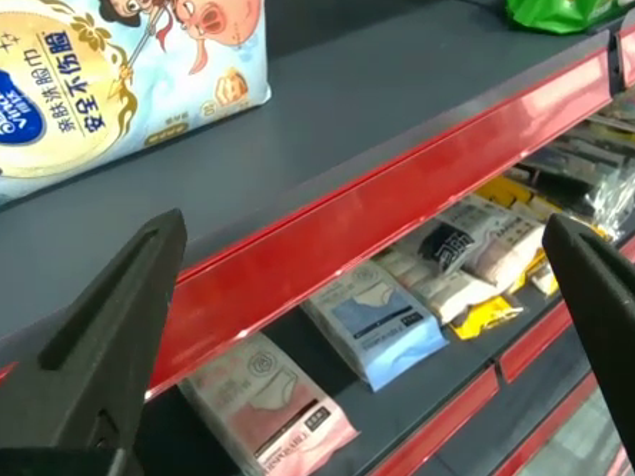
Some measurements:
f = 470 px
The cartoon pack located at x=62, y=92 lies at roughly 21.2 centimetres from the camera.
The estimated depth of the point at x=255, y=292 from the camera is 21.1 centimetres.
Comparing the point at x=76, y=6 with the point at x=150, y=316, the object at greater depth is the point at x=76, y=6.
The distance of the point at x=255, y=292 from the cartoon pack located at x=62, y=92 is about 12.3 centimetres.
Given the point at x=618, y=300 and the point at x=501, y=273, the farther one from the lens is the point at x=501, y=273.
The point at x=326, y=348 lies at roughly 63.0 centimetres from the camera.
